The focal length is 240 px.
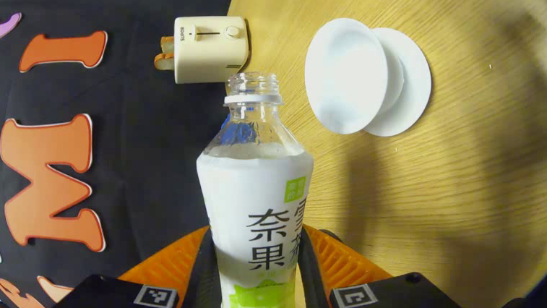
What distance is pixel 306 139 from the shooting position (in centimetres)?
30.3

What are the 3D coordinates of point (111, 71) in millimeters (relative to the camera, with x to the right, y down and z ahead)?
(-403, -227, 440)

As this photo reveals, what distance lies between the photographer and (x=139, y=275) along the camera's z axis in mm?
77

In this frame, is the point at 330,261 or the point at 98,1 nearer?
the point at 330,261

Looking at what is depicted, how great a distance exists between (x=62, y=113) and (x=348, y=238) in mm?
642

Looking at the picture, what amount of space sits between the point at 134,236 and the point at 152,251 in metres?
0.058

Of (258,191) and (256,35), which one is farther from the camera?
(256,35)

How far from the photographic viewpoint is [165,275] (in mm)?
82

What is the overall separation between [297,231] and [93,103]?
56.8 cm

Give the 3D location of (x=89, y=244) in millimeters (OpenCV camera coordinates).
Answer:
(-427, 264, 383)

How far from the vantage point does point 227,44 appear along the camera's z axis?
1.338ft

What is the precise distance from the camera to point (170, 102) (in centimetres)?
52.8

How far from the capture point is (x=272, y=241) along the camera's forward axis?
0.339 feet

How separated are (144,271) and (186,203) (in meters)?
0.479

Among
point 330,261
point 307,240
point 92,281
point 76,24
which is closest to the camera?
point 92,281

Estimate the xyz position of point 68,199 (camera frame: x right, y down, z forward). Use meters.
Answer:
(-0.474, 0.139, 0.374)

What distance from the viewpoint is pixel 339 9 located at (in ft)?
0.626

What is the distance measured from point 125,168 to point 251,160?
49.9 centimetres

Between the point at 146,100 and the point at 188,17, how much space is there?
253 millimetres

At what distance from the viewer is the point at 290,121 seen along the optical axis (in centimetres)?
33.1

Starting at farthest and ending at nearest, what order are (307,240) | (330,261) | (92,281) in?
1. (307,240)
2. (330,261)
3. (92,281)

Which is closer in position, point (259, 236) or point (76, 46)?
point (259, 236)

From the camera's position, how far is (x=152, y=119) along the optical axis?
50.2 centimetres
